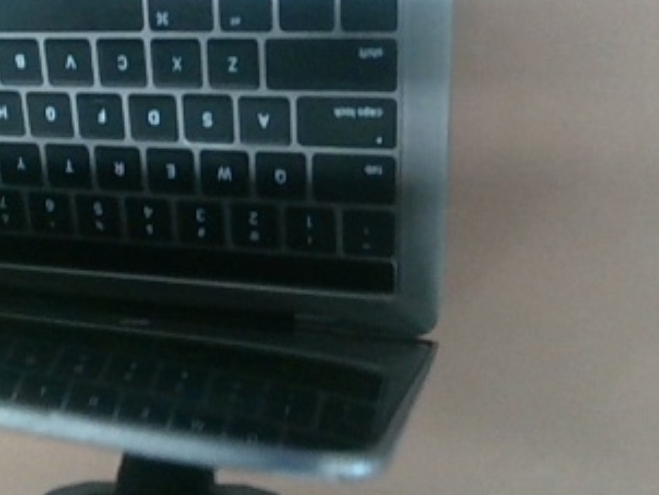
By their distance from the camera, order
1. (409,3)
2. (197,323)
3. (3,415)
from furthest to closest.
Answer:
(197,323) > (409,3) > (3,415)

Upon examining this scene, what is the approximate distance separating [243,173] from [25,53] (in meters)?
0.08

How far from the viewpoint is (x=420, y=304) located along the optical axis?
286 millimetres

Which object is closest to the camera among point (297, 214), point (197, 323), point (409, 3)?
point (409, 3)

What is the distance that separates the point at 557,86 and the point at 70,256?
0.17 m

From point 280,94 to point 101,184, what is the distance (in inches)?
2.84

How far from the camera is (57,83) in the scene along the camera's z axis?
272 mm

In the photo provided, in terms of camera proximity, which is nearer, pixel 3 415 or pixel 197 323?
pixel 3 415

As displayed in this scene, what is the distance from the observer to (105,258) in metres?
0.30

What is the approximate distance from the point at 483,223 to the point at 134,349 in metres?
0.12

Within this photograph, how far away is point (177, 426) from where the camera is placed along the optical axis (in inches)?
5.96

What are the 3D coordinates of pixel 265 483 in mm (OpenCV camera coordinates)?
(-25, 89, 333)

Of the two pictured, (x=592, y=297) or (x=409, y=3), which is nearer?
(x=409, y=3)

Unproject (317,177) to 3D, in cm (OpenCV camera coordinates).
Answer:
(-0.4, -2.3, 27.2)

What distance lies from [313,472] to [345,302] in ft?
0.33

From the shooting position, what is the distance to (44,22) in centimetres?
26.4

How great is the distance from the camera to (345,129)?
26.5cm

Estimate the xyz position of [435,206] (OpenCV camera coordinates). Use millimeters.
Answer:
(33, -14, 271)

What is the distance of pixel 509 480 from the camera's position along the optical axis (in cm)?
31.8

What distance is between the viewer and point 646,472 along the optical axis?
0.31 meters

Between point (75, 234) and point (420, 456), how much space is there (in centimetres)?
14.8

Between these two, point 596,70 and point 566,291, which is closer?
point 596,70

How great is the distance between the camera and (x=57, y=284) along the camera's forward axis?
0.31m
